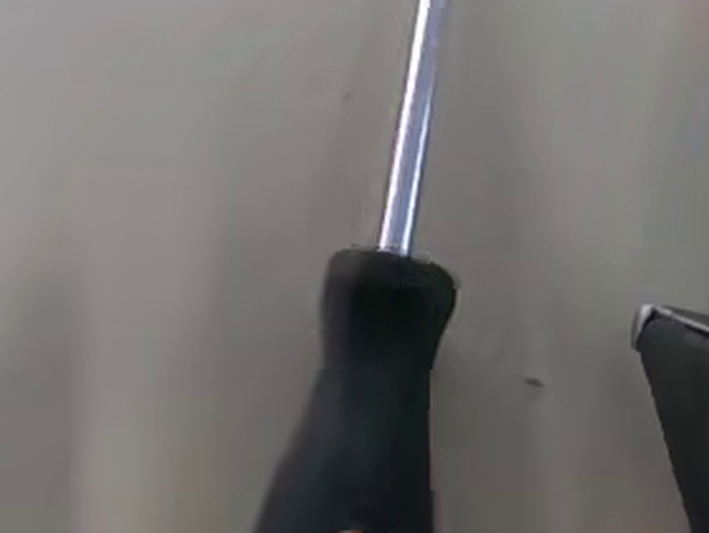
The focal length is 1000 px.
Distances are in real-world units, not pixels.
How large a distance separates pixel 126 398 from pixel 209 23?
51mm

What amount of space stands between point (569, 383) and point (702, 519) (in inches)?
1.02

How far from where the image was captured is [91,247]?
0.120 m

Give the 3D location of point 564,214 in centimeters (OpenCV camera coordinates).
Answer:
(2.5, -0.6, 12.4)

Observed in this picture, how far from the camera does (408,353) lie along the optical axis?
0.347 feet

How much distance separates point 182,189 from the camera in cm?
12.4

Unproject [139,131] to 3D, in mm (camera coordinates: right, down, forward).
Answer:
(-28, -17, 126)

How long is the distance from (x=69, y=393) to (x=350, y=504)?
37mm

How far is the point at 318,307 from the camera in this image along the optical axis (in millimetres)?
117

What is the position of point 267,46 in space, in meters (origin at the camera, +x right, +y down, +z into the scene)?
(-0.012, -0.029, 0.130)

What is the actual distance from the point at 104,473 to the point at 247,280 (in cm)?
2.9

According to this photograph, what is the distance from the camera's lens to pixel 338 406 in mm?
105

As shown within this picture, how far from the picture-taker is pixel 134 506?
10.9 cm

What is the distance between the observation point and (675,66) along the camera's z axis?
0.132 metres

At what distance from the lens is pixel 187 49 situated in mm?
130

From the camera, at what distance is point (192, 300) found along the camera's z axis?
0.119m
